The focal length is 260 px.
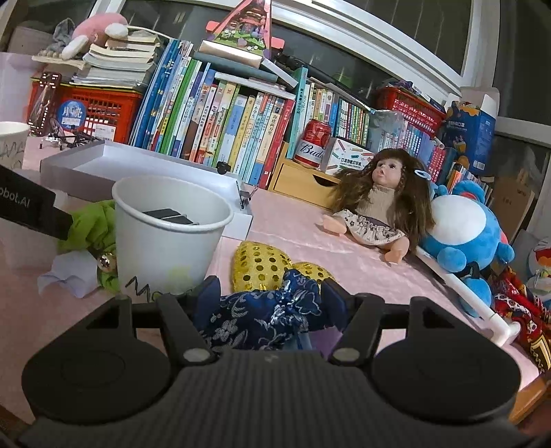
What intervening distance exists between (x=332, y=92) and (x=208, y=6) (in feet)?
1.718

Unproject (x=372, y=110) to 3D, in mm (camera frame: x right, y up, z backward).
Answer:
(274, 304, -627)

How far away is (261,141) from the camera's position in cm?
62.1

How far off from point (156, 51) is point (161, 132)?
21.6 cm

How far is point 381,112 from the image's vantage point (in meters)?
0.611

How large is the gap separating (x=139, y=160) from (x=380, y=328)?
507 mm

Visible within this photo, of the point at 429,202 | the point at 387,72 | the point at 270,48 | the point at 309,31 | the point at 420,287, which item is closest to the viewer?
the point at 420,287

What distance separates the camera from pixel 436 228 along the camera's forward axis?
42.6 cm

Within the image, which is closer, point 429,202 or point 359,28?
point 429,202

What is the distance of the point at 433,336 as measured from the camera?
0.056m

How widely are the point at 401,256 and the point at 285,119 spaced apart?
1.297 feet

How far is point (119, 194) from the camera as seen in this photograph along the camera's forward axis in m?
0.126

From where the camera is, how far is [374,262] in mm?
414

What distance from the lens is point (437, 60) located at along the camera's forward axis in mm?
653

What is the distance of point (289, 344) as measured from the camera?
0.123 metres

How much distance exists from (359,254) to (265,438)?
1.394 ft

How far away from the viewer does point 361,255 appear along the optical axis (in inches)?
16.75

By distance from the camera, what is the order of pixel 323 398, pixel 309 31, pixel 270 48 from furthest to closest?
pixel 309 31, pixel 270 48, pixel 323 398

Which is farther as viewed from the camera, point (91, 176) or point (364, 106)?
point (364, 106)

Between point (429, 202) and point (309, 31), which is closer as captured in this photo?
point (429, 202)

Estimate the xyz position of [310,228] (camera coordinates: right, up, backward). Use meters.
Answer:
(0.067, -0.016, -0.462)

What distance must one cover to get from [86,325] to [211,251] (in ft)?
0.282

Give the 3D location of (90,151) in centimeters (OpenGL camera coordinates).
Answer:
(-33.3, 12.5, -37.1)
